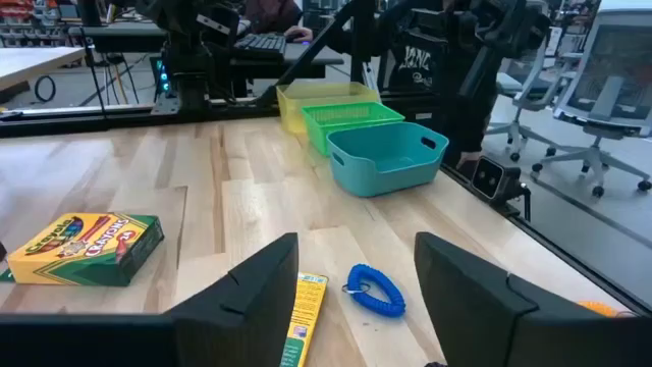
Question: Estimate depth: the point at (251, 341). (Unit: millimetres) A rough figure will do.
Answer: about 60 mm

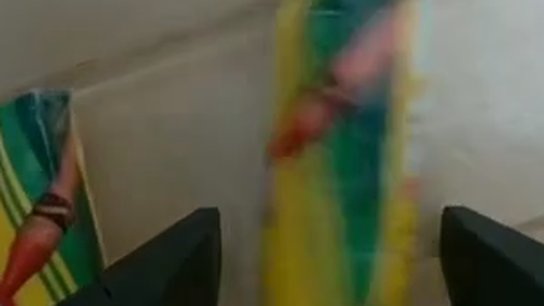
Question: Estimate depth: the point at (431, 157). (Unit: millimetres) A rough figure will do.
Answer: about 105 mm

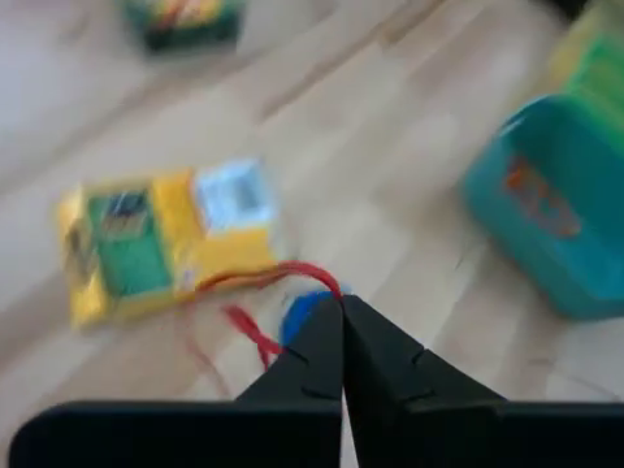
Question: Estimate depth: the point at (9, 232). (Unit: millimetres) A rough figure will do.
Answer: about 201 mm

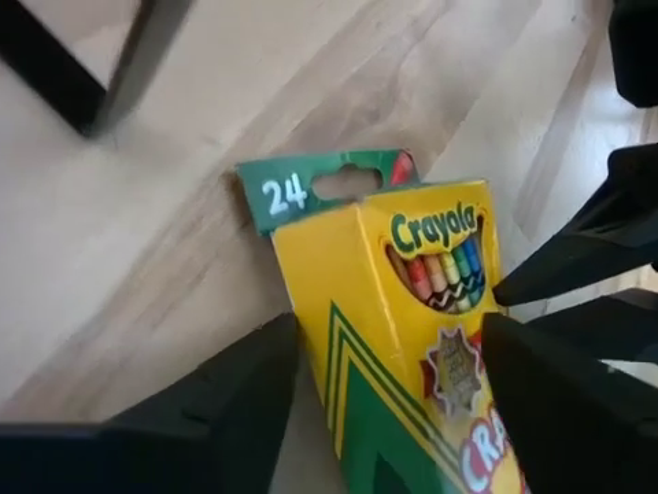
Question: Estimate depth: the point at (392, 434). (Unit: millimetres) A rough figure will do.
Answer: about 93 mm

